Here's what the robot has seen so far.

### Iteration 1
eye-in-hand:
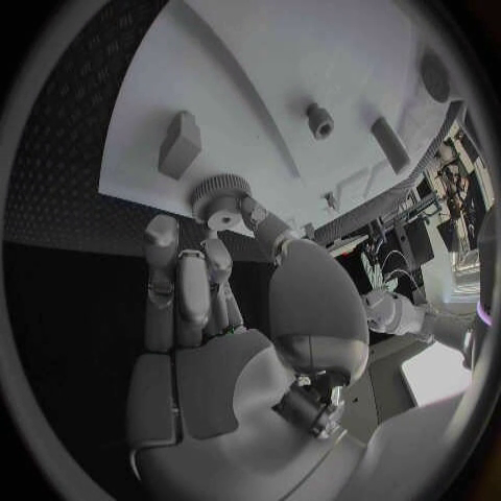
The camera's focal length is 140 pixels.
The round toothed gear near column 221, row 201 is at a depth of 117 mm.

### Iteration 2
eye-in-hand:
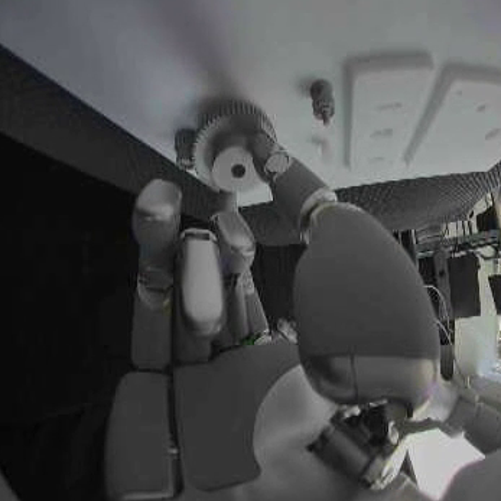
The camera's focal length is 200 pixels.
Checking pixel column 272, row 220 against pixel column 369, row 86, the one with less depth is pixel column 369, row 86.
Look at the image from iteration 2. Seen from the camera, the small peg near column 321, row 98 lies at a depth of 92 mm.
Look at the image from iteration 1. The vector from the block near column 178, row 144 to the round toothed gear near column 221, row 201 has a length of 66 mm.
